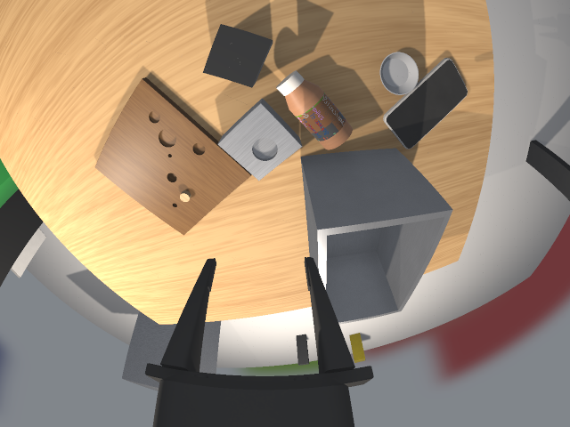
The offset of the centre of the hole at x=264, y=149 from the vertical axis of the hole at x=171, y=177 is 0.147 m.
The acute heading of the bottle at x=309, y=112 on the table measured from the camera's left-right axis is 48°.
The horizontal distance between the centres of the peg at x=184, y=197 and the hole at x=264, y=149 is 0.145 m.
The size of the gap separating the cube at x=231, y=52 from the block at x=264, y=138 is 0.022 m.
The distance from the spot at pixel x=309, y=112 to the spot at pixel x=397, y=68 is 0.137 m.
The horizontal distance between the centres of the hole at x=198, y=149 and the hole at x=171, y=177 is 0.066 m.
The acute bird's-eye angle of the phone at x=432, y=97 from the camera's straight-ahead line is 43°.
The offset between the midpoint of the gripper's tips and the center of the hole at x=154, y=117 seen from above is 0.152 m.
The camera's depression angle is 50°.
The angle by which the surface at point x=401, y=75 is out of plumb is 90°.
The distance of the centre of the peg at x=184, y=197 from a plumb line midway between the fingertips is 0.148 m.
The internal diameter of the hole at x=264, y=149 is 0.030 m.
